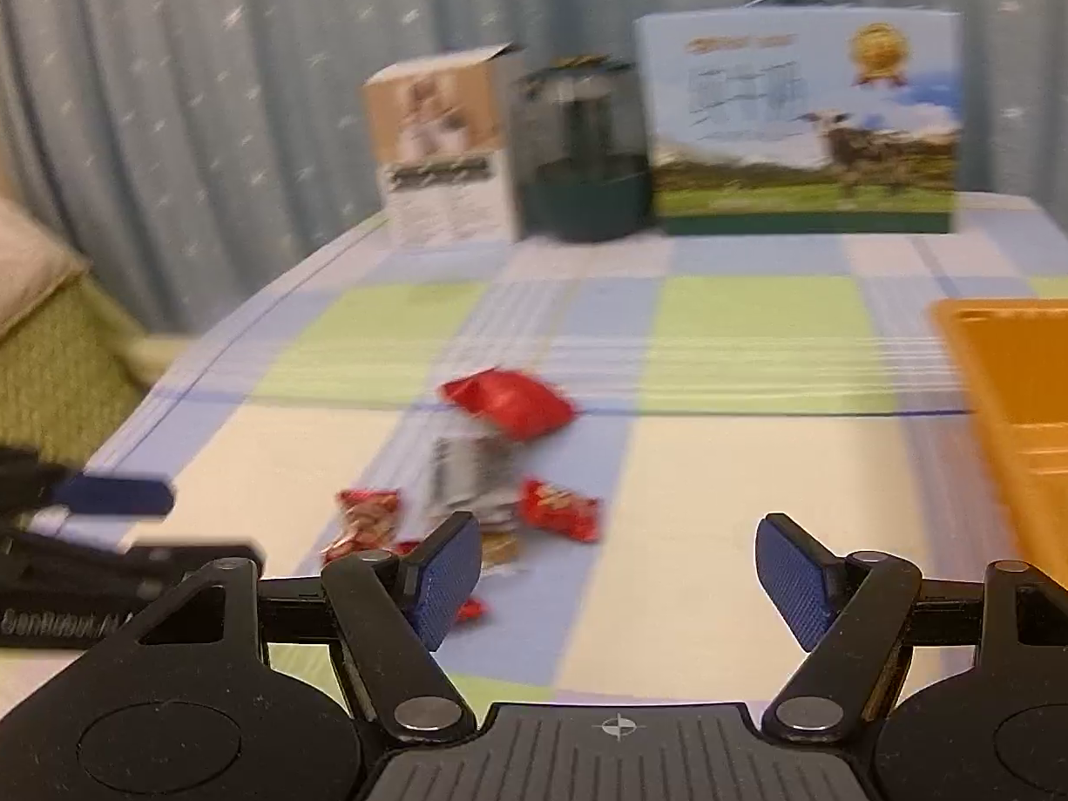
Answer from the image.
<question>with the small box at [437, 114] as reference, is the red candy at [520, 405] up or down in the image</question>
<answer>Down.</answer>
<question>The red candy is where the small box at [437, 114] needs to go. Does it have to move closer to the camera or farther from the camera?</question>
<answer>Closer.</answer>
